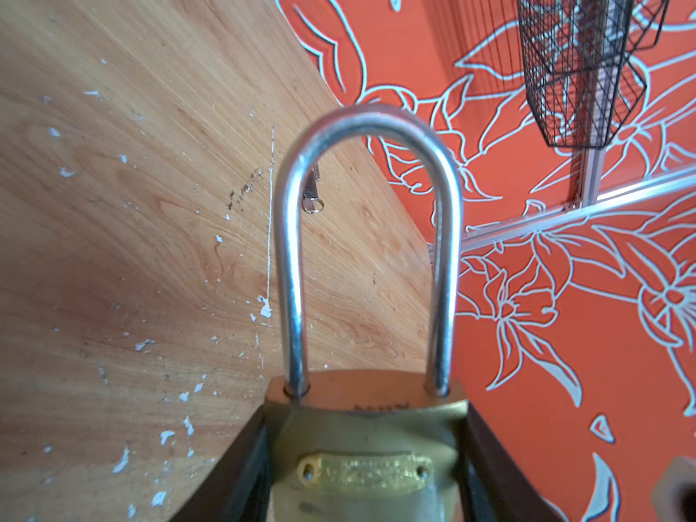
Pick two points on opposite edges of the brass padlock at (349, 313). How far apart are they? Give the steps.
Actual size ≈ 4.4 cm
Endpoints: (281, 314), (454, 312)
Size in the image = sqrt((454 - 281)^2 + (314 - 312)^2) = 173 px
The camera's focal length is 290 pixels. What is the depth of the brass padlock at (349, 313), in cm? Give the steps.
Depth = focal length * actual size / size in the image = 290 * 4.4 / 173 = 7.4 cm
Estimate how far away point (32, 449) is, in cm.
10.3
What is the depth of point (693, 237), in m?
0.600
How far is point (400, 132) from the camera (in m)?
0.064
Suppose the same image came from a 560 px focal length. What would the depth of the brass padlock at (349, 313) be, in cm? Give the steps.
Depth = focal length * actual size / size in the image = 560 * 4.4 / 173 = 14.2 cm
